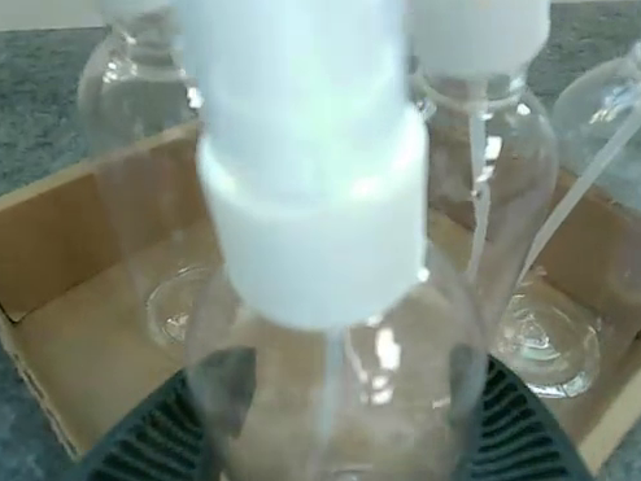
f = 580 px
point (533, 292) depth estimate (mm): 192
depth reading for point (602, 9) (mm): 351
point (475, 418) z-depth (mm): 97
nearer to lens (point (219, 425) / point (506, 195)): point (219, 425)
estimated 3D distance, point (219, 425) to point (631, 234) (mm): 102
measured depth of point (581, 446) (mm): 122
depth reading for point (631, 234) (mm): 135
